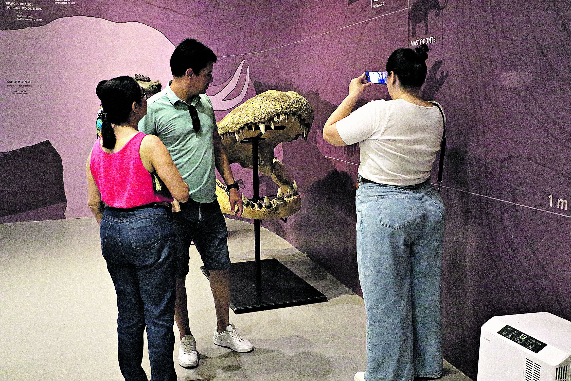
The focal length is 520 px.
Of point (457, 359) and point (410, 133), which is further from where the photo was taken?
point (457, 359)

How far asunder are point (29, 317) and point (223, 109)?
3501 mm

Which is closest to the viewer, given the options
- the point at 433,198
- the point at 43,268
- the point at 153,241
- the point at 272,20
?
the point at 153,241

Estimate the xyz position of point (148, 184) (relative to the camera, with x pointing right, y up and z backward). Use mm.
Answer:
(-520, 24, -1990)

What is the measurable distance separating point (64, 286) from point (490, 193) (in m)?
3.24

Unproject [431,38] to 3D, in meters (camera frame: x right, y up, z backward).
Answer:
(0.76, 0.79, -2.72)

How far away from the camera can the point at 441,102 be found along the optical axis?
2.69 metres

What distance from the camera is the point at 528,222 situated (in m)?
2.16

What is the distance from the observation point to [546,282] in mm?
2092

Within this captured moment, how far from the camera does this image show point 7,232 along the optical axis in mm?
5762

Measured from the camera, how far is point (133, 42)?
247 inches

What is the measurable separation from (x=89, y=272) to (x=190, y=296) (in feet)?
3.61

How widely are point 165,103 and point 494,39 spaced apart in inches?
60.4

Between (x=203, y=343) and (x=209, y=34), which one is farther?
(x=209, y=34)

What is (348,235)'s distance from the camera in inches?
154

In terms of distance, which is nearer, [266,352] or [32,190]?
[266,352]

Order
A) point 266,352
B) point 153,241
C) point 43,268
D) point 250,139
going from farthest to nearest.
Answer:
1. point 43,268
2. point 250,139
3. point 266,352
4. point 153,241

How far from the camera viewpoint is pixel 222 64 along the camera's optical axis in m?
6.20

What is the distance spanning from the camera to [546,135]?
2035 millimetres

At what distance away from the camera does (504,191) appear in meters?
2.28

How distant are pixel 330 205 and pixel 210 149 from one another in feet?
5.79

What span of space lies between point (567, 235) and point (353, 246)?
1.95 meters

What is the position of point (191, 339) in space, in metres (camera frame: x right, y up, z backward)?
(-0.51, -0.81, -2.85)
